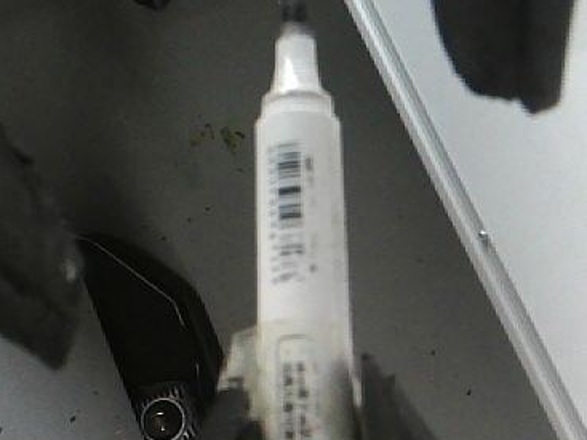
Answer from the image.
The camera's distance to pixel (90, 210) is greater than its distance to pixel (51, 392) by forty-three centimetres.
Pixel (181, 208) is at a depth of one hundred sixteen centimetres.
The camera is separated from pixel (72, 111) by one hundred twenty-two centimetres.
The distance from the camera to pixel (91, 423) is seventy-six centimetres.
